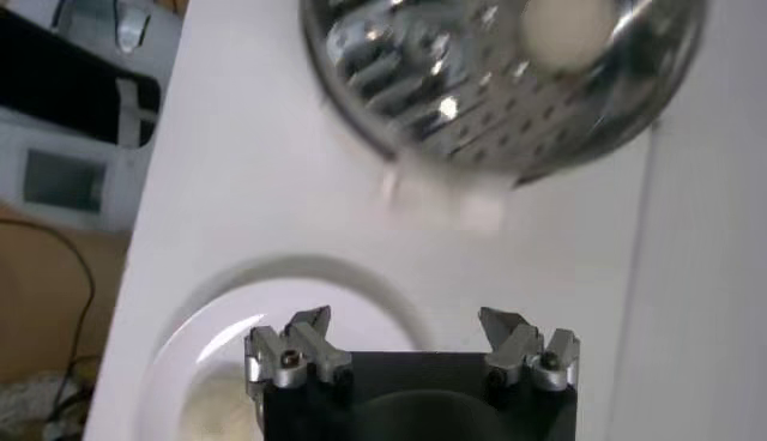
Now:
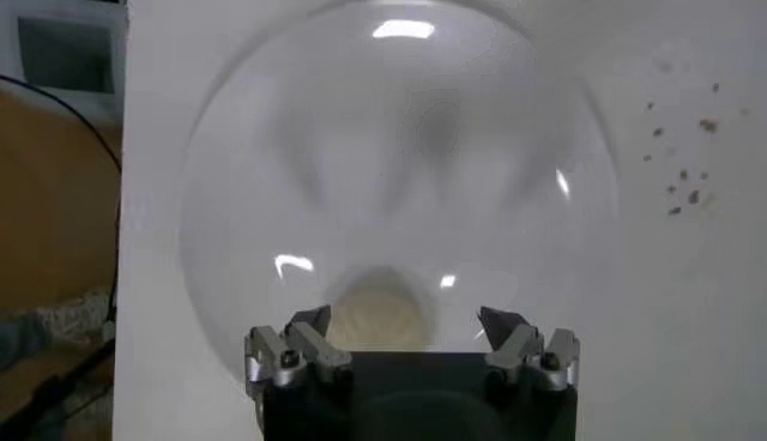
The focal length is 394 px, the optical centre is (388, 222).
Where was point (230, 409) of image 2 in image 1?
out of view
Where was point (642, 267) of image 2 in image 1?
out of view
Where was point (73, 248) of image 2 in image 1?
[23, 334]
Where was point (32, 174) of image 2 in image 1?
[0, 262]
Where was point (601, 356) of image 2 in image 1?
out of view
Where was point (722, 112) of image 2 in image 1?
hidden
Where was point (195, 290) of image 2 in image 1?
out of view
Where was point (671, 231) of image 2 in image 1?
hidden
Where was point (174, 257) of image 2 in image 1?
[128, 422]
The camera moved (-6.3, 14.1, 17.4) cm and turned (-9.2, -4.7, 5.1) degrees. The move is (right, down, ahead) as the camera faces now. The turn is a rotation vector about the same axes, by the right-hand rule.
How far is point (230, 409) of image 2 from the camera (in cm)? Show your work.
Match in image 1: out of view, so can't triangulate
Depth by eye ≈ 31.4 cm
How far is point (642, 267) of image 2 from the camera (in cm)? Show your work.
Match in image 1: out of view, so can't triangulate
Depth by eye ≈ 31.8 cm
